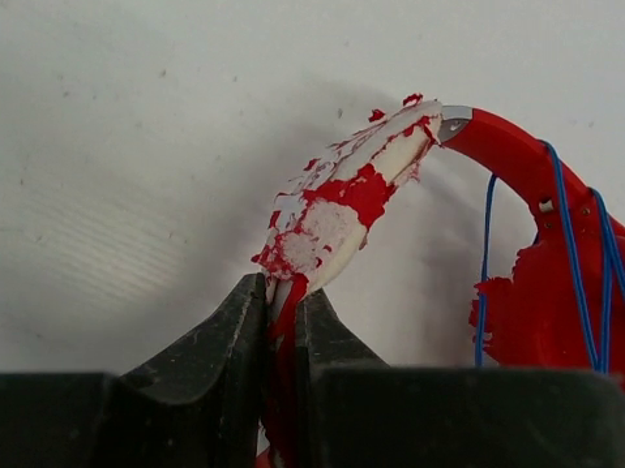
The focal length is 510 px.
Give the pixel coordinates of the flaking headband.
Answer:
(345, 194)

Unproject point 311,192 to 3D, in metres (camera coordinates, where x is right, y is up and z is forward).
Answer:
(0.000, 0.012, 0.142)

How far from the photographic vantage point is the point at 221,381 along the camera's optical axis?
0.075 m

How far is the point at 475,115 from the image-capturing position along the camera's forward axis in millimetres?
181

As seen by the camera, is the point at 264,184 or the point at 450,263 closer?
the point at 264,184

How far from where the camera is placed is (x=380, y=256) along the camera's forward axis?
8.57 inches

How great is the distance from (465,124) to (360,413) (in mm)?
164

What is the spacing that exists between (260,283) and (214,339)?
1.61 inches

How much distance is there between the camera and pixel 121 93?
17.5 cm

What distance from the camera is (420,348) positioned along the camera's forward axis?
0.729 feet

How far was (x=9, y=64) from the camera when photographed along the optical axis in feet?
0.524

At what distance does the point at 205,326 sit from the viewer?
0.105 metres

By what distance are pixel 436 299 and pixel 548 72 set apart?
0.496 ft

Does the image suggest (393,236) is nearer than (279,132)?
No

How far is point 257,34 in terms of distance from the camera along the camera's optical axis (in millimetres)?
203

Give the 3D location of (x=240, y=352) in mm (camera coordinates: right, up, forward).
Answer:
(-13, -22, 94)

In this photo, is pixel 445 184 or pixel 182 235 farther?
pixel 445 184

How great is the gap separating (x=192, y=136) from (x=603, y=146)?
243 millimetres
